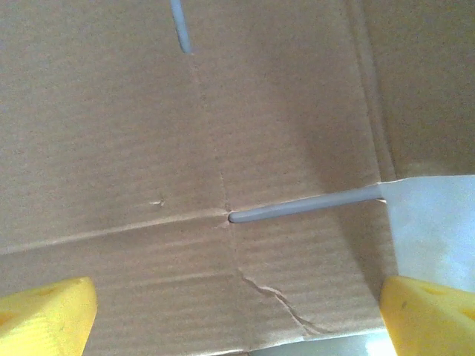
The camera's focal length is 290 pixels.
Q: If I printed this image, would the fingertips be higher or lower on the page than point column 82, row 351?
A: The fingertips are higher in the image.
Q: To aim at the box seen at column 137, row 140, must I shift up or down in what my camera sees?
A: Up, toward the box.
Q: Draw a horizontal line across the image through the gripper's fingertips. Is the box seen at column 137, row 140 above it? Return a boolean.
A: True.
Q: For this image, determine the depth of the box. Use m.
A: Roughly 0.105m from the viewpoint.
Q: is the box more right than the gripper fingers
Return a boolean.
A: false
